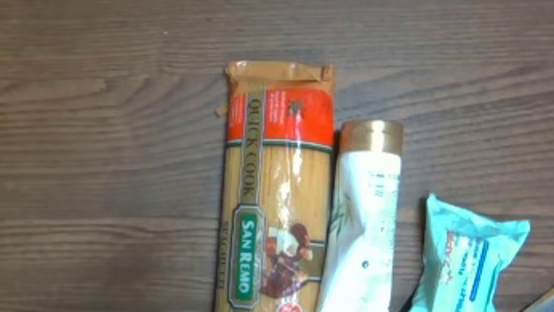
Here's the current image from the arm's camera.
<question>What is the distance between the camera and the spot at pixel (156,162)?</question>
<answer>44.1cm.</answer>
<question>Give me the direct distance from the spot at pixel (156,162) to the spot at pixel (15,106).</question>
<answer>I get 13.7cm.</answer>
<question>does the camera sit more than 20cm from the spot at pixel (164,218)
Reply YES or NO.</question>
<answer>YES</answer>
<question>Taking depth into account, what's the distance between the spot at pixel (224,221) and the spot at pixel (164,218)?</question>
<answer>The distance is about 5.5cm.</answer>
